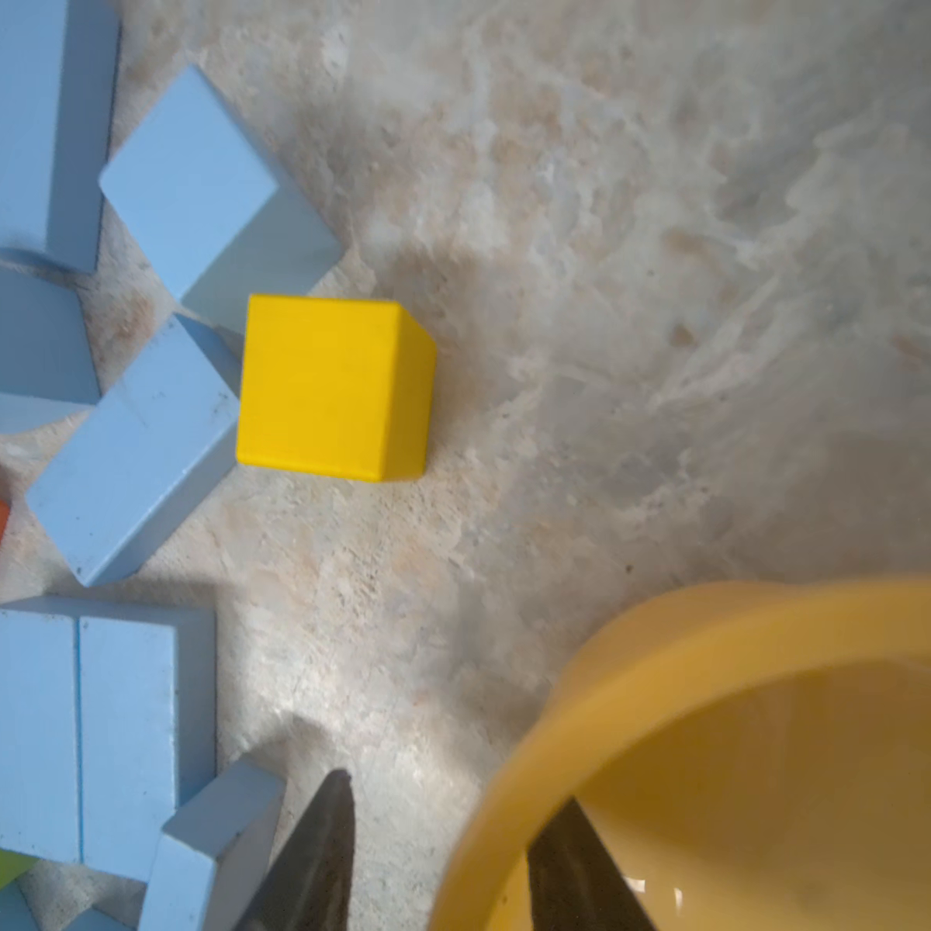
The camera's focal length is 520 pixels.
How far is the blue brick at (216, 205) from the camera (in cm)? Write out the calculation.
Real span ≈ 3.1 cm
Edges: (150, 262), (273, 158)
Span in the image = √((273 − 150)² + (262 − 158)²) = 161 px
Distance from the camera = focal length × real span ÷ span in the image = 520 × 3.1 ÷ 161 = 10.0 cm
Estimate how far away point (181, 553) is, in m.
0.139
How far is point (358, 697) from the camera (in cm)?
12.8
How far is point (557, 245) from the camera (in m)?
0.113
